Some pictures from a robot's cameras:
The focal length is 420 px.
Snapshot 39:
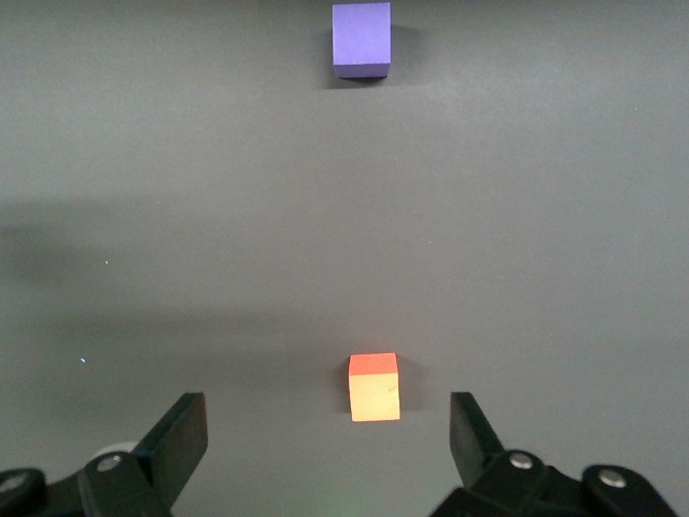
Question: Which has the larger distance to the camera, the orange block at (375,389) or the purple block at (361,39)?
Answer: orange block

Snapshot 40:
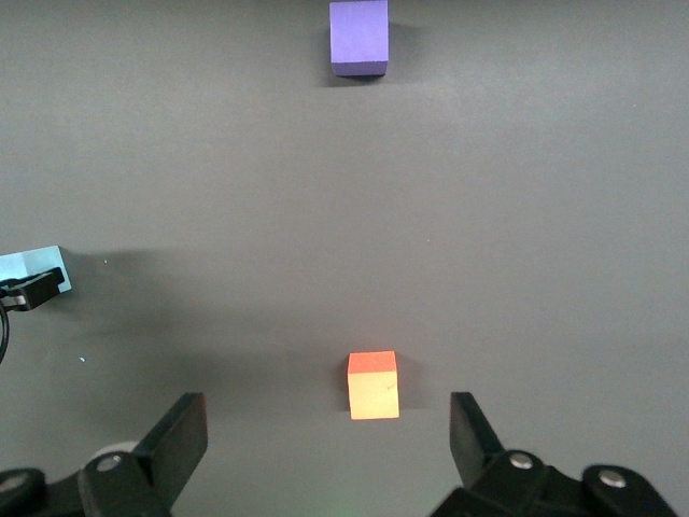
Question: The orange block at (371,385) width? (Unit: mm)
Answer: 61

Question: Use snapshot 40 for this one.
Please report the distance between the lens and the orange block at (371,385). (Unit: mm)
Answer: 514

